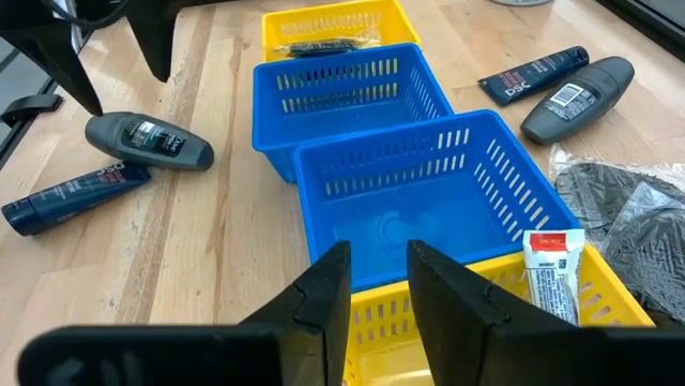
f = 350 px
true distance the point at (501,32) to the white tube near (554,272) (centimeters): 37.1
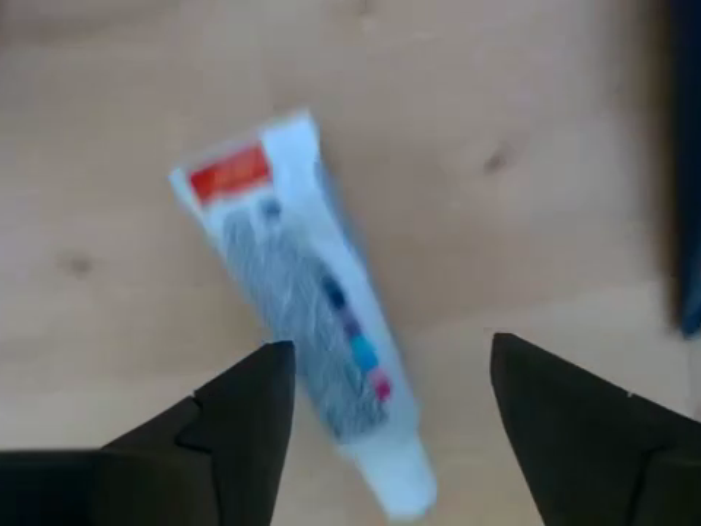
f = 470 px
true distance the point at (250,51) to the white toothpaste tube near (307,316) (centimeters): 6.6
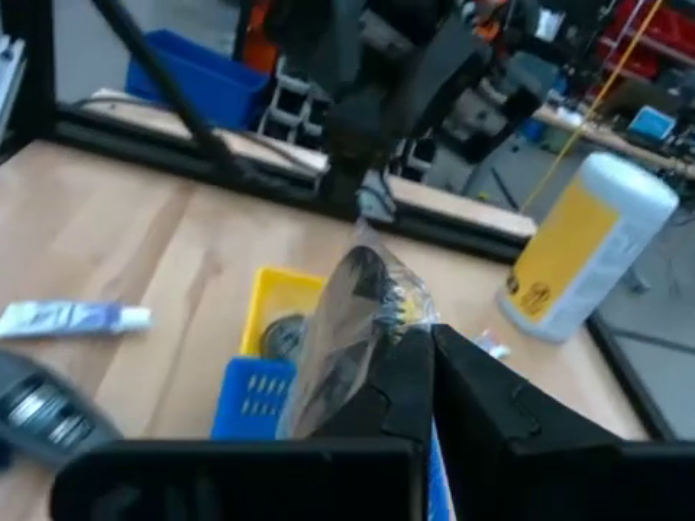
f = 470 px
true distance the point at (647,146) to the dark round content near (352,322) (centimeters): 277.1
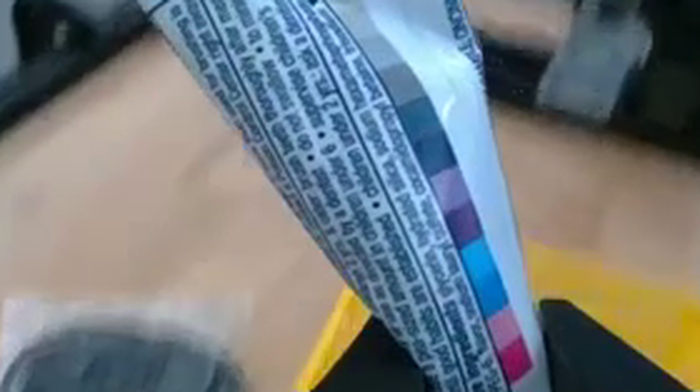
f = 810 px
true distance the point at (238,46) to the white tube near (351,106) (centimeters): 1.2
